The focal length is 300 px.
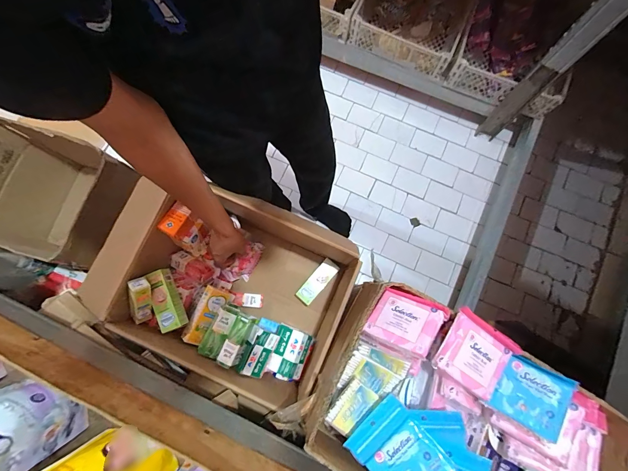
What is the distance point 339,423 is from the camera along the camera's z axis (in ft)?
1.432

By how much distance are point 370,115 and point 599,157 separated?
3.387 feet

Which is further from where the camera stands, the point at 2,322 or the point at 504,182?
the point at 504,182

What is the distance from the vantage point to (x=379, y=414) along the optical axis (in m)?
0.425

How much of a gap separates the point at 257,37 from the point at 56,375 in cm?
47.7

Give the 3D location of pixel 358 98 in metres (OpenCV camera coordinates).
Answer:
(0.197, -0.615, 1.352)

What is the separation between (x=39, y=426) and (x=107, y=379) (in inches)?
3.31

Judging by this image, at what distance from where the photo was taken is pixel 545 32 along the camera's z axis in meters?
1.240

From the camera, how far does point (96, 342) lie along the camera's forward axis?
502 mm

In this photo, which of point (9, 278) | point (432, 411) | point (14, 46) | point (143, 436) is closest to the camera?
point (14, 46)

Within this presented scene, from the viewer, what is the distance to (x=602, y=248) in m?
1.248

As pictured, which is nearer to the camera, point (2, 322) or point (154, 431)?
point (154, 431)

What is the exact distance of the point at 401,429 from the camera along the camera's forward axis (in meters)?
0.412

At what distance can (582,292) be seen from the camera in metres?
1.212

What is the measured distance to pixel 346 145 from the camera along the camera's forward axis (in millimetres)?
1305

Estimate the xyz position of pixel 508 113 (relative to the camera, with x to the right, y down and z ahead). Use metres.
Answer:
(0.745, -0.468, 1.156)

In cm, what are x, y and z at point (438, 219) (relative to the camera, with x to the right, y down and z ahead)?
(52.3, -6.8, 127.0)

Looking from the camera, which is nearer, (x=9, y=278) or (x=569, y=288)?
(x=9, y=278)

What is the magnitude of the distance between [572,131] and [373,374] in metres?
1.509

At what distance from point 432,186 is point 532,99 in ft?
1.483

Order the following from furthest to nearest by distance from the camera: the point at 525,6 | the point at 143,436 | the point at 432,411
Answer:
1. the point at 525,6
2. the point at 432,411
3. the point at 143,436

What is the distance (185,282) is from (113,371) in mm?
234

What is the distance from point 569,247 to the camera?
1257 mm
